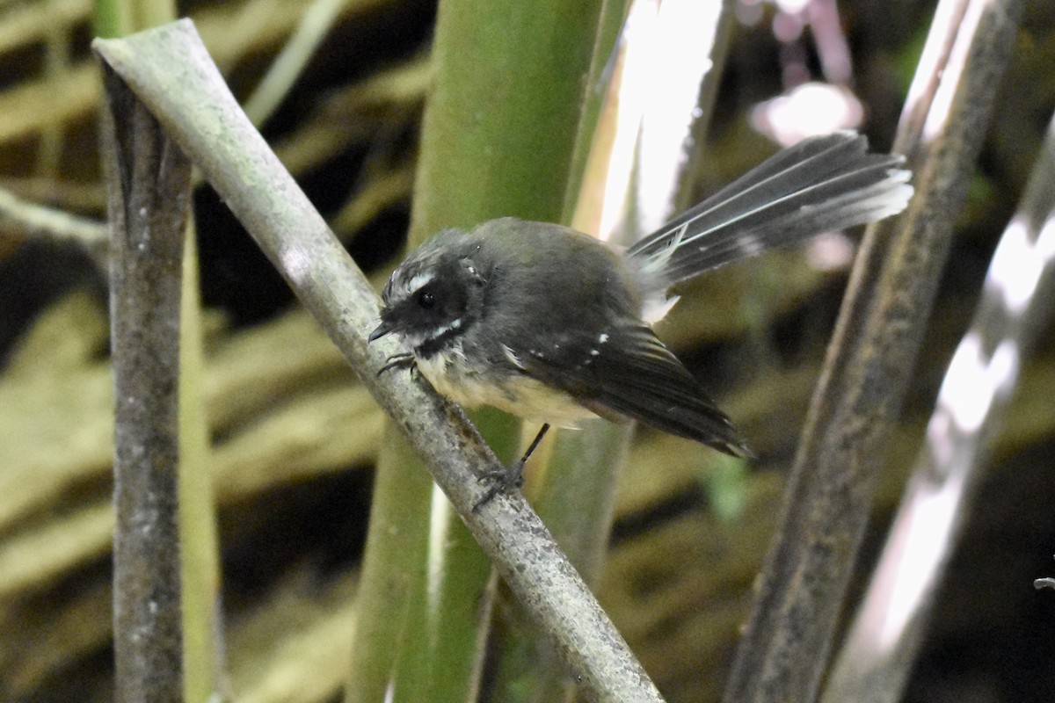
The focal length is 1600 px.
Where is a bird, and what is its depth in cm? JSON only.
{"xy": [608, 295], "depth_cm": 42.5}
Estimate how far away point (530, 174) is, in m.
0.359
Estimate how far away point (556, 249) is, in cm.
40.4
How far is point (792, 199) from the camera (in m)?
0.425
